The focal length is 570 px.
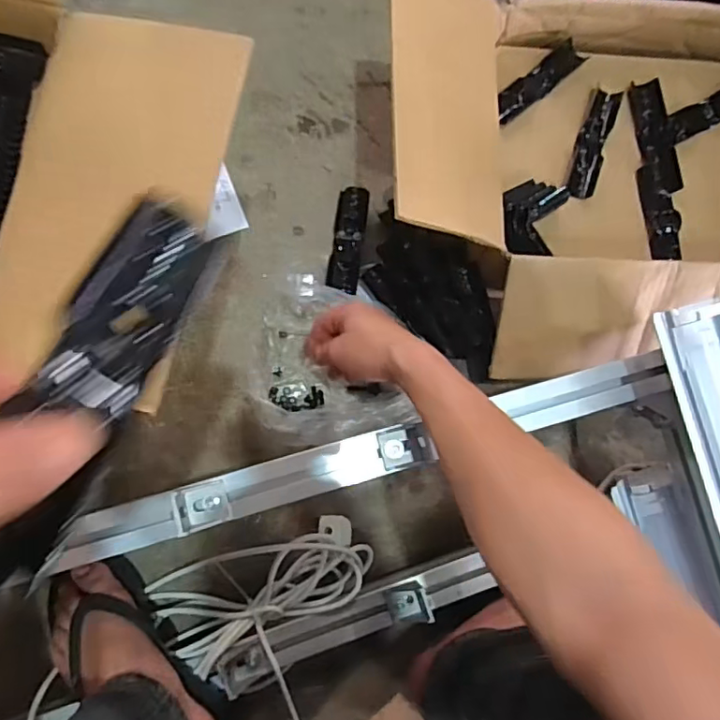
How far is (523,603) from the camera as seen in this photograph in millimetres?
321

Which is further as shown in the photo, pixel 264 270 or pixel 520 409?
pixel 264 270

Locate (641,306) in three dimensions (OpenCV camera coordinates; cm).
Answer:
(29.1, -5.4, 59.6)

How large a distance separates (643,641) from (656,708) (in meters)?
0.029

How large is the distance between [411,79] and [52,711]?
0.698 m

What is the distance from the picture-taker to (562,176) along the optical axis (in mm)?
638

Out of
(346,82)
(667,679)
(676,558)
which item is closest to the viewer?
(667,679)

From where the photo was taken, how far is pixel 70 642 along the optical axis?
526 millimetres

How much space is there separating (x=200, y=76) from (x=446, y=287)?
1.086 ft

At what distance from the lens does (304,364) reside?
659mm

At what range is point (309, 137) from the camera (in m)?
0.706

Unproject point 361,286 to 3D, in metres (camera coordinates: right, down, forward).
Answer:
(0.002, -0.086, 0.670)

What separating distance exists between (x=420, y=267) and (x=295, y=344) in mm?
167

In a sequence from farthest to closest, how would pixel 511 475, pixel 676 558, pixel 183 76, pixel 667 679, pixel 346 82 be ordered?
pixel 346 82 → pixel 676 558 → pixel 183 76 → pixel 511 475 → pixel 667 679

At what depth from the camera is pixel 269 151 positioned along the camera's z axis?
0.696 metres

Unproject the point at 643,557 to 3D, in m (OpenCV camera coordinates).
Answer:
(0.153, 0.107, 0.301)

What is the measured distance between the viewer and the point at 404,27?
0.522 m

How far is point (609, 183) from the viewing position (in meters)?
0.648

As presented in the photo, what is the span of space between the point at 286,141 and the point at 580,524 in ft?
1.868

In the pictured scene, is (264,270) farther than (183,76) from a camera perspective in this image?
Yes

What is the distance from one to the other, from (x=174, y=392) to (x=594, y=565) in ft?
1.583

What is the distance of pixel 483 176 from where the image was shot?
0.566m

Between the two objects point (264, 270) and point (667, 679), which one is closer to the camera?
point (667, 679)
